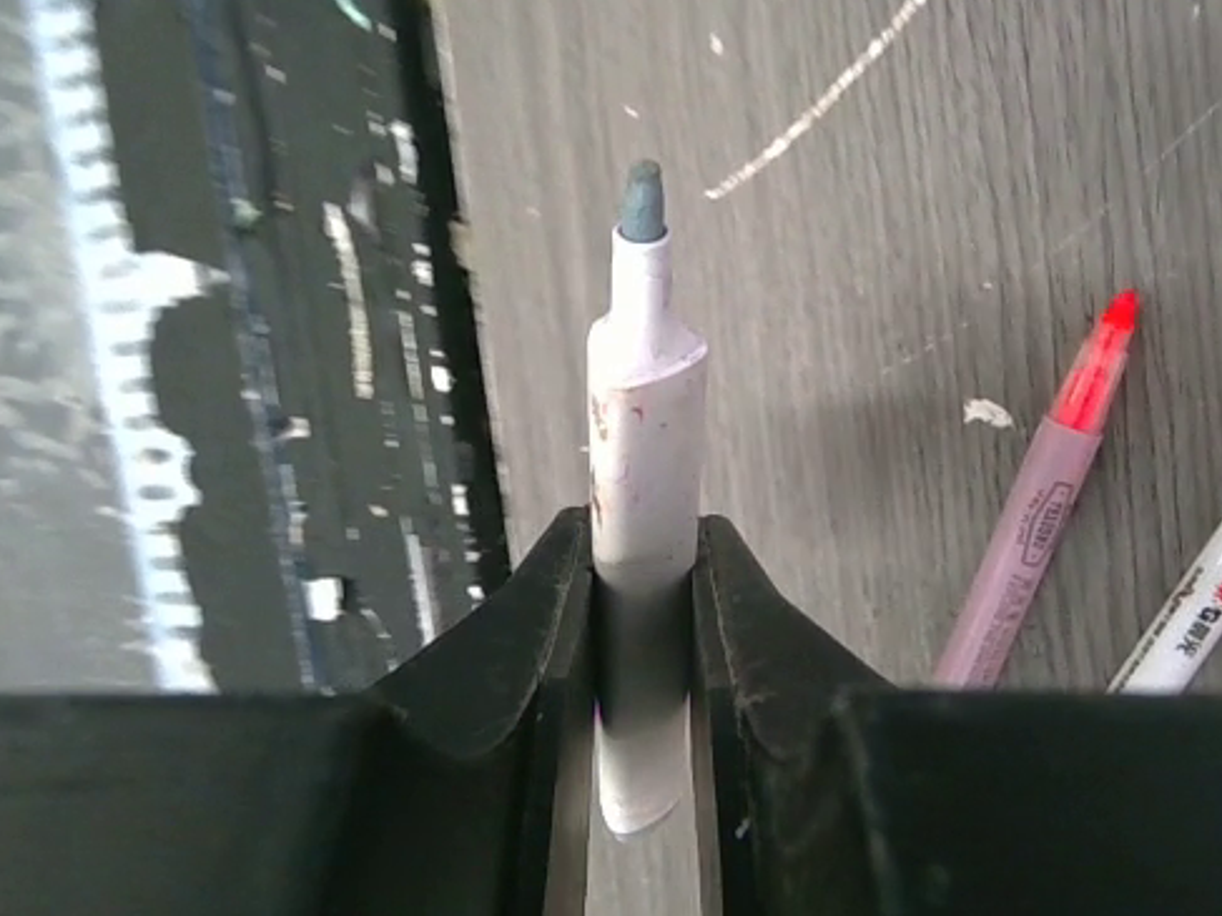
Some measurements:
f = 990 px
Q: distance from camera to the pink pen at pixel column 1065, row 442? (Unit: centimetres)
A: 17.8 cm
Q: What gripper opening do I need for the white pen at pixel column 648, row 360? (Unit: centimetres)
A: 1.3 cm
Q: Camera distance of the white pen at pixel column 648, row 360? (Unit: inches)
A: 4.1 in
